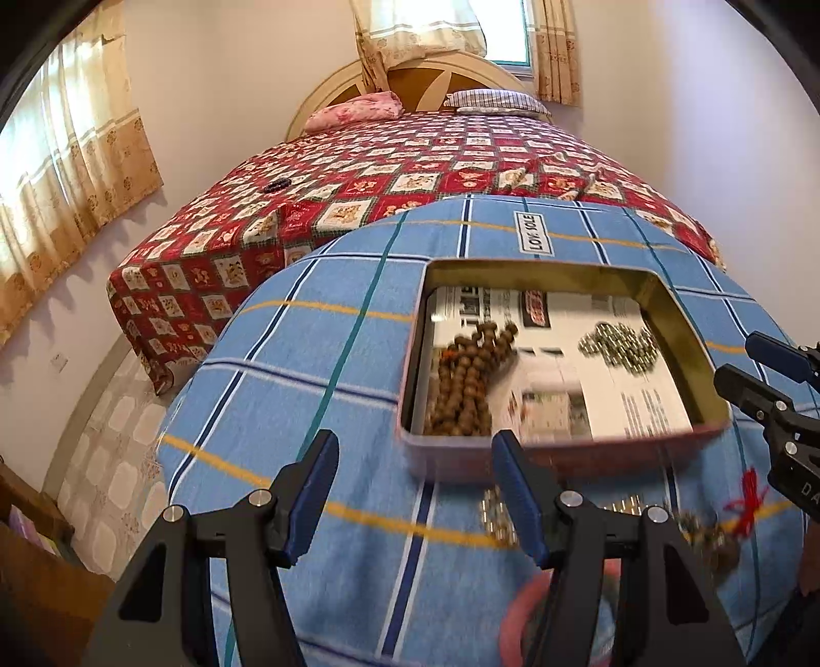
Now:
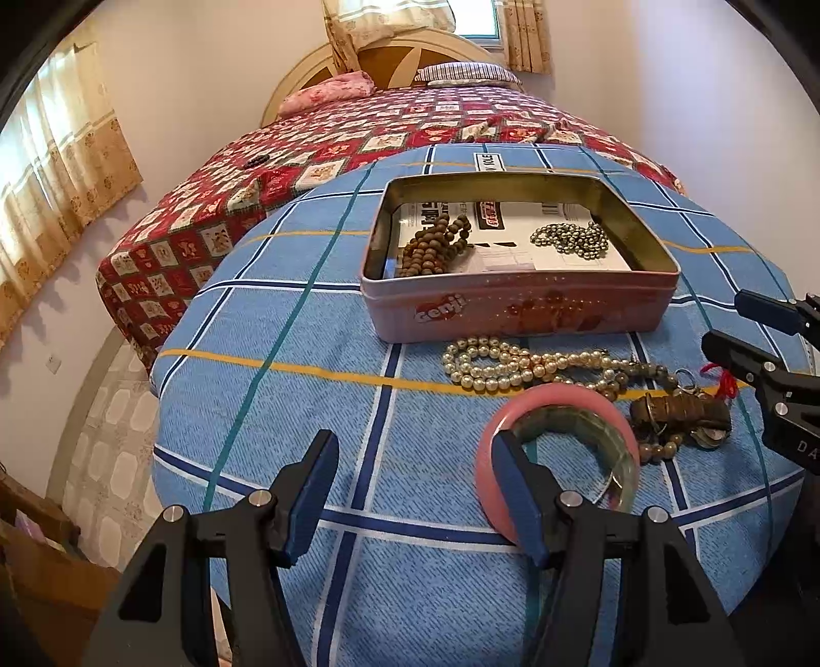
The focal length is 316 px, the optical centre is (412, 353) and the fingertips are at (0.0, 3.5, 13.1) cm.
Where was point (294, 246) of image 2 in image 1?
[313, 323]
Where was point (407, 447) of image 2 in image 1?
[436, 600]
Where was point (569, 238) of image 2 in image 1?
[618, 348]
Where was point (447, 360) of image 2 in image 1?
[482, 509]
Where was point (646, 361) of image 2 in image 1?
[676, 506]
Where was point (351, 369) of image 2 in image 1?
[380, 511]
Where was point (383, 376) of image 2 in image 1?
[414, 523]
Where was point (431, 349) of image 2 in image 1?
[466, 490]
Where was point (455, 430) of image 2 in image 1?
[484, 585]
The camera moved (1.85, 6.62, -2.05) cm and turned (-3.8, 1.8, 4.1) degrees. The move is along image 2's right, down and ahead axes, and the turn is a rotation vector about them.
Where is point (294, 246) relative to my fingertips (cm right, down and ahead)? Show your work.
Same point in image 1: (313, 323)
Lens distortion: too large to triangulate
Depth by eye ≈ 27.0 cm
Right of the camera ≈ -11.2 cm
Down from the camera ≈ -10.1 cm
Offset = (right, down, depth) − fingertips = (-11.2, -10.1, 27.0) − (0.0, 3.5, 13.1) = (-11.2, -13.6, 13.9) cm
Would closing now pinch that exact spot? no
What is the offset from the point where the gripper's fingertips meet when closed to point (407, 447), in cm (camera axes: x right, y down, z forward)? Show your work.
Same point in image 1: (436, 600)
Lens distortion: too large to triangulate
Depth by eye ≈ 14.7 cm
Right of the camera = (x − centre x) × depth / focal length = (407 − 412) × 14.7 / 316 = -0.2 cm
Down from the camera = (y − centre y) × depth / focal length = (447 − 353) × 14.7 / 316 = 4.4 cm
Offset = (right, down, depth) − fingertips = (-0.2, 4.4, 14.7) − (0.0, 3.5, 13.1) = (-0.2, 0.9, 1.6) cm
Would closing now pinch that exact spot? maybe
